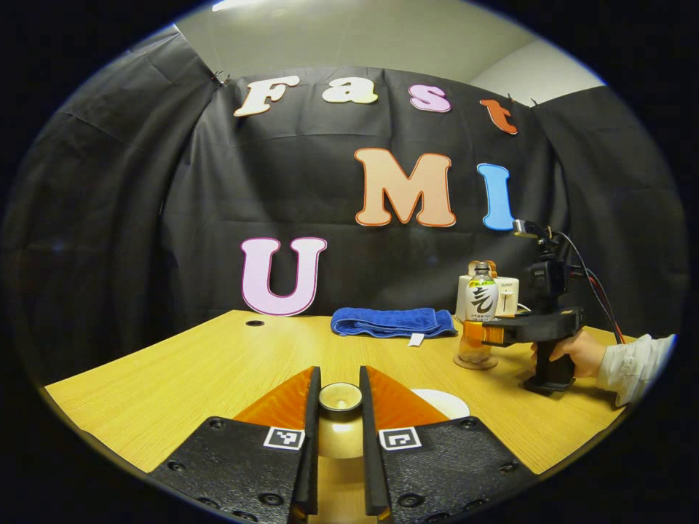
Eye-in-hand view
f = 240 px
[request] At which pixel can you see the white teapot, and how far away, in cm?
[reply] This image doesn't seem to have a white teapot in it.
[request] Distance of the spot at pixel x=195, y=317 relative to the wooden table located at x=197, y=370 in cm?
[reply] My estimate is 56.0cm.
